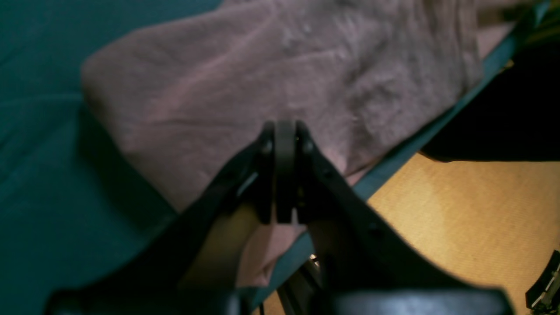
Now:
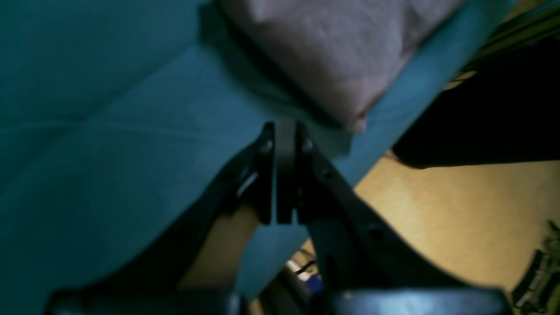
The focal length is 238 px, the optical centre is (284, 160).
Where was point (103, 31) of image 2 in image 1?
out of view
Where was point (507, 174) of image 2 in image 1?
[538, 172]
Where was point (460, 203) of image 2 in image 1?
[484, 199]
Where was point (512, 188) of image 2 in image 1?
[542, 187]
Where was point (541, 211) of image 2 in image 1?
out of view
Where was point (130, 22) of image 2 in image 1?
out of view
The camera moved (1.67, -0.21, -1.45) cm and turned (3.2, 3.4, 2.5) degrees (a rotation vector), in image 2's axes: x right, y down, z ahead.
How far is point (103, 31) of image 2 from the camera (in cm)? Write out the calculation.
Same point in image 1: out of view, so can't triangulate
Depth ≈ 15.1 cm
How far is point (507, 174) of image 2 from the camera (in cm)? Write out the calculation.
Same point in image 1: (538, 172)
Lens distortion: too large to triangulate
Depth ≈ 131.4 cm
